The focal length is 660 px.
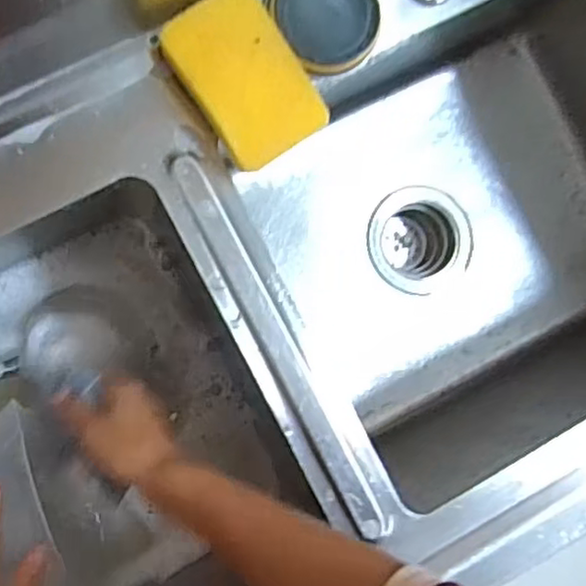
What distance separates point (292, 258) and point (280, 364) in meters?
0.234

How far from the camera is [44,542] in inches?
17.67

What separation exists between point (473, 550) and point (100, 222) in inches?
15.78

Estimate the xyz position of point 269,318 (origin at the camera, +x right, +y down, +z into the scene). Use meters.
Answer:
(-0.018, 0.017, 0.455)

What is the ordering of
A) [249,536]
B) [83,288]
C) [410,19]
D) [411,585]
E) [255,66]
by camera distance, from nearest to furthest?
[411,585]
[249,536]
[255,66]
[410,19]
[83,288]

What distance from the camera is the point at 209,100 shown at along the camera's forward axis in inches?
16.95

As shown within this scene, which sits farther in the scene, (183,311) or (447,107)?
(447,107)

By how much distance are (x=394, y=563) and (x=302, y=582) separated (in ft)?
0.173

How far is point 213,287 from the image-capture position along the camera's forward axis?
0.452 m

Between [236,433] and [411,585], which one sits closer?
[411,585]

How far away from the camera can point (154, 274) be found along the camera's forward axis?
600 mm

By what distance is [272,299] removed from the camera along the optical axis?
0.459 metres

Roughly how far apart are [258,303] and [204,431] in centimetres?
19.5

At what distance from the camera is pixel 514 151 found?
755 mm

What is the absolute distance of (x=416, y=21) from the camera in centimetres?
51.5

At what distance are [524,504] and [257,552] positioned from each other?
0.218 m

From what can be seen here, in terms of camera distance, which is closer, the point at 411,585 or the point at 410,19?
the point at 411,585

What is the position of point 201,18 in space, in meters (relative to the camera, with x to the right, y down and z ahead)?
(-0.062, -0.181, 0.431)

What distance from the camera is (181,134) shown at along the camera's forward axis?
0.452 m

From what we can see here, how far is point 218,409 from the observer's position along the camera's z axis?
0.599 meters

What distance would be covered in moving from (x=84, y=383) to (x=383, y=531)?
241 millimetres

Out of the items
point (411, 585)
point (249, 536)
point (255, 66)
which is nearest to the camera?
point (411, 585)

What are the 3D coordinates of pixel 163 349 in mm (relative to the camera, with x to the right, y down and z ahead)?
(-121, 52, 592)
